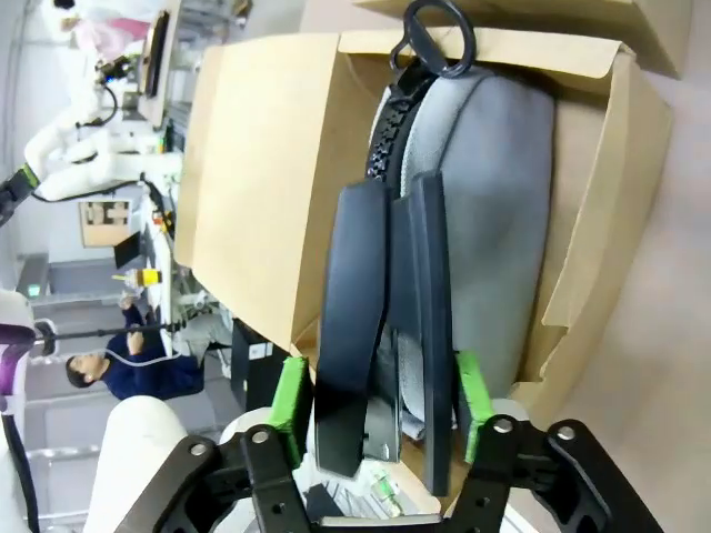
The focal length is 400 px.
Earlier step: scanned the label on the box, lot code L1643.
### Say the depth of the spot at (216, 423). Use centimetres.
306.4 cm

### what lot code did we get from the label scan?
Lot code L1643

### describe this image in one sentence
A wrist view of a gripper with green fingertips holding a black stapler-like object over an open cardboard box with a grey pouch in it, with a person sitting and white robot arms in the lab behind.

### Judge whether the black stapler at (382, 334) lies more than 6 cm away from the camera.
yes

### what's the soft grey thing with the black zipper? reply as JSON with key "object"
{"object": "zippered pouch"}

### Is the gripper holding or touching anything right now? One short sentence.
The gripper has a long black object that looks like a stapler between its green fingertips.

### I want to know how far the black stapler at (382, 334) is from the spot at (36, 271). Use centimetres.
584.7 cm

